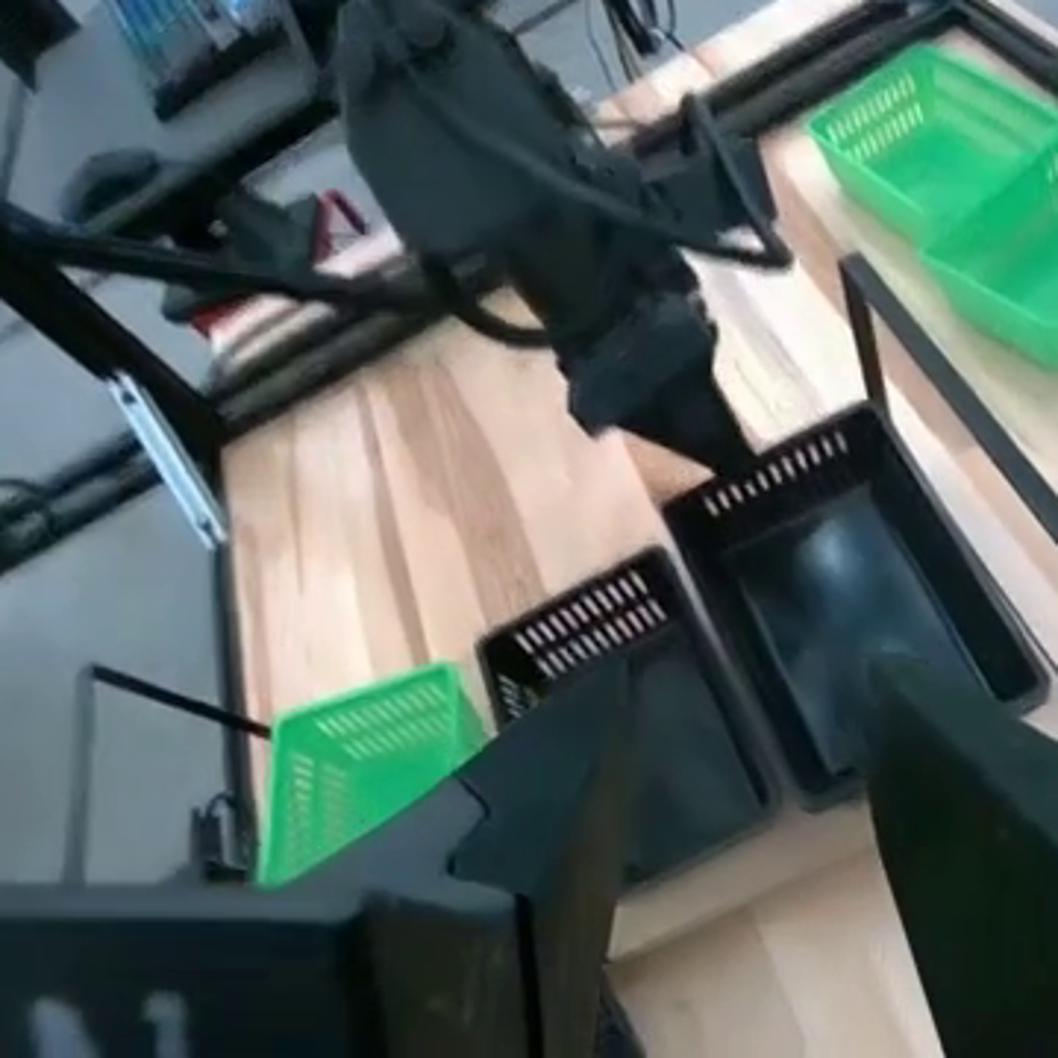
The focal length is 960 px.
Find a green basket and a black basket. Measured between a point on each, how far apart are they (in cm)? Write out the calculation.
Green basket: pixel (368, 747), depth ≈ 53.9 cm
Black basket: pixel (624, 612), depth ≈ 53.8 cm
Offset in the image plane ≈ 16.4 cm
Depth offset = 53.9 − 53.8 = 0.1 cm
Distance = √(offset in the image plane² + depth offset²) = √(16.4² + 0.1²) = 16.4 cm
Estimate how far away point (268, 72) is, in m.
1.341
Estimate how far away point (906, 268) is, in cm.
70.0
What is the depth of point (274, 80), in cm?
132.0
